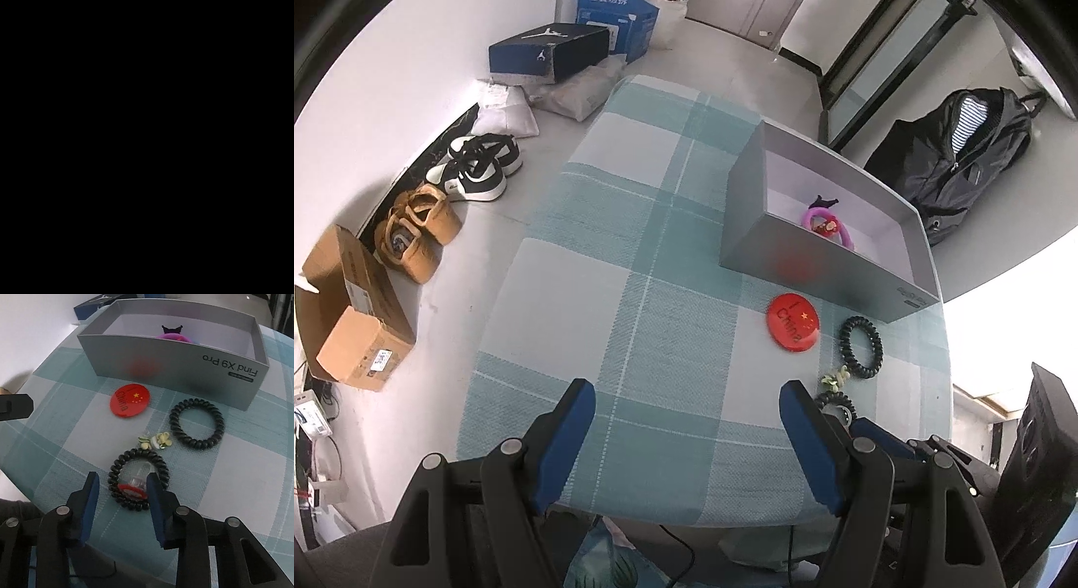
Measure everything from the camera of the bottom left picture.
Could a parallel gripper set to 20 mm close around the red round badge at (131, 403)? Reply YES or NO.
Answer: NO
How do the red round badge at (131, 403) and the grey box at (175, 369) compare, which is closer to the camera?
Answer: grey box
